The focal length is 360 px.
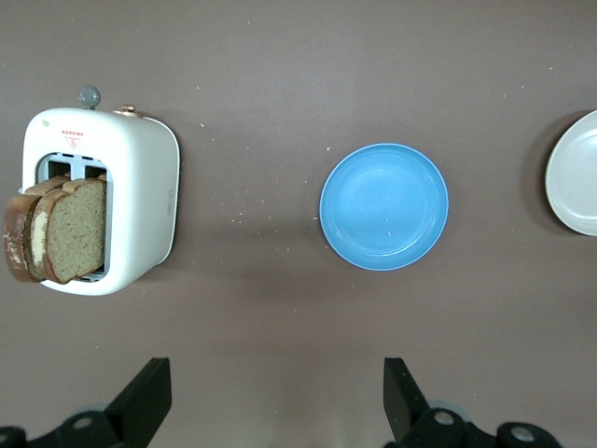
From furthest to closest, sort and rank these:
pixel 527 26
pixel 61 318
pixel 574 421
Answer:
1. pixel 574 421
2. pixel 61 318
3. pixel 527 26

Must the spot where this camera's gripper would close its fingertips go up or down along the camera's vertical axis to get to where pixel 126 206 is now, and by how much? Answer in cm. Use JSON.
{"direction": "up", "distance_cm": 8.7}

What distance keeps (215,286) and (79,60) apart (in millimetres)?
401

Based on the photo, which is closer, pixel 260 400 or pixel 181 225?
pixel 181 225

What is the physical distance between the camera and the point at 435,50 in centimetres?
53.1

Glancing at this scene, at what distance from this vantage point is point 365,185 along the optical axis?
0.57 metres

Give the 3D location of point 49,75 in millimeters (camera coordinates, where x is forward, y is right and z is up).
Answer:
(538, -378, 229)

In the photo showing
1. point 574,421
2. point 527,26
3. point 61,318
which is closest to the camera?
point 527,26

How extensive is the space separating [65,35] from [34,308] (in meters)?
0.45

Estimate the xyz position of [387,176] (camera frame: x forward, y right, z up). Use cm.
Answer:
(56.3, 13.4, 8.0)

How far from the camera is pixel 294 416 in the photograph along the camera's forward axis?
666 mm

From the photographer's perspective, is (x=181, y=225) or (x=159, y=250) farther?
(x=181, y=225)

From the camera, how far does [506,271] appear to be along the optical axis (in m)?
0.60

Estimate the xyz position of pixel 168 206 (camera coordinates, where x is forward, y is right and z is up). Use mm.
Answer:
(533, -197, 31)

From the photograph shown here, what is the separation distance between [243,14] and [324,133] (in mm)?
205

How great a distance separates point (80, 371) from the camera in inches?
25.44

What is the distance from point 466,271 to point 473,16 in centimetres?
39.0

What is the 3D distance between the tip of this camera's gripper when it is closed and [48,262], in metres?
0.32

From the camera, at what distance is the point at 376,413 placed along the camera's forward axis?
2.180 ft

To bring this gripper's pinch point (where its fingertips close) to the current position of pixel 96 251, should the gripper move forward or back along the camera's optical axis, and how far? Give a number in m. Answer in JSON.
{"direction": "forward", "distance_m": 0.262}

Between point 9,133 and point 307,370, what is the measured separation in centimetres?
61.8

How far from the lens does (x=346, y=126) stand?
1.818 ft

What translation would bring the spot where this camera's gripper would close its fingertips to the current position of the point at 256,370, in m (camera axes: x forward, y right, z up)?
(0.481, -0.069, -0.192)

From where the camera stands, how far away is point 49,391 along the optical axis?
0.66 meters

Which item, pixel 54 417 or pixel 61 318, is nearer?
pixel 61 318

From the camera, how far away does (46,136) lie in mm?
399

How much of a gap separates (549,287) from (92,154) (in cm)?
71.5
